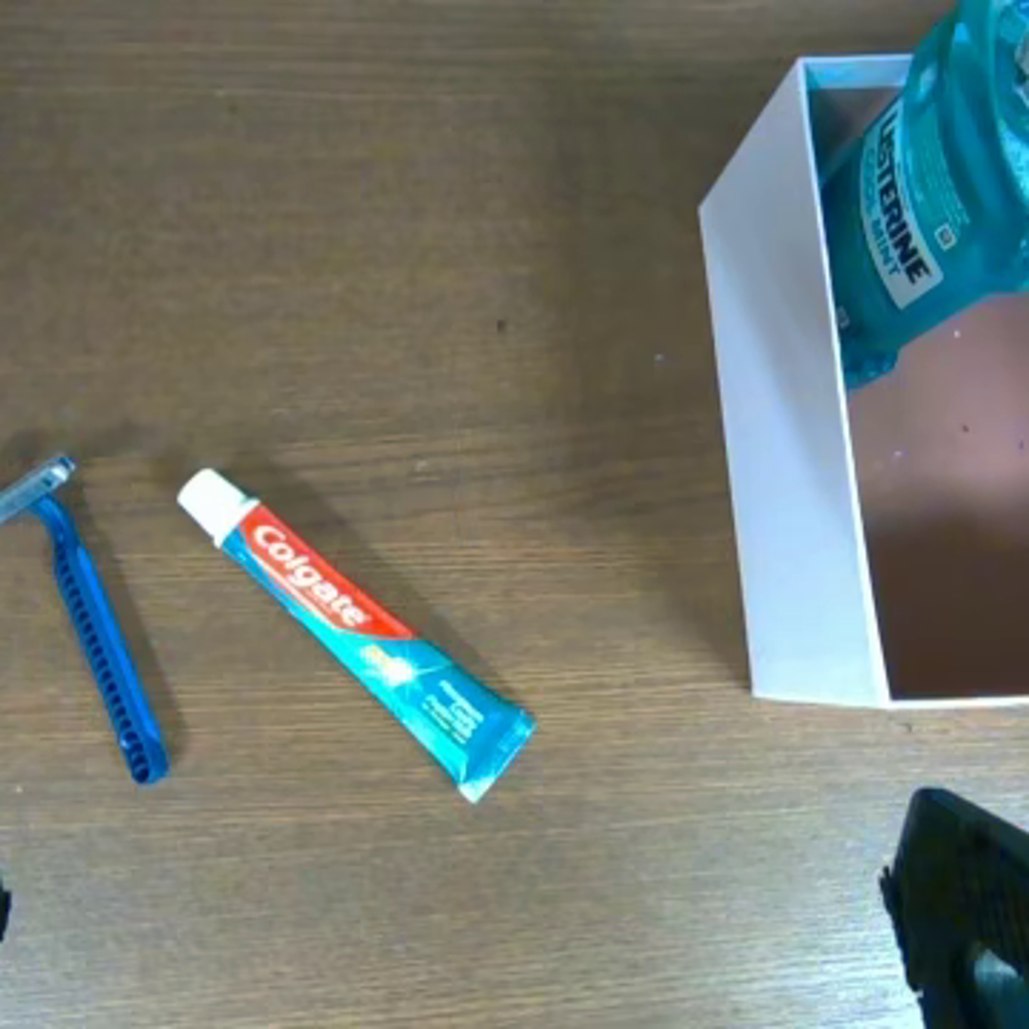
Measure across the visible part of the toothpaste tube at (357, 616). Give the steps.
Real size ≈ 14.2 cm
Endpoints: (210, 469), (505, 764)
Size in the image = √((505 − 210)² + (764 − 469)²) = 417 px
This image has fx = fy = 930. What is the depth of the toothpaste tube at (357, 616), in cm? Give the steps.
Depth = focal length × real size / size in the image = 930 × 14.2 / 417 = 31.7 cm
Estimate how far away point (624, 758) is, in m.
0.327
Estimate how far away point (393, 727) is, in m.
0.324
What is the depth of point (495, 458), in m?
0.342
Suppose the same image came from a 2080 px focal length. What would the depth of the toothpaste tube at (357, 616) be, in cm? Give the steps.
Depth = focal length × real size / size in the image = 2080 × 14.2 / 417 = 70.8 cm
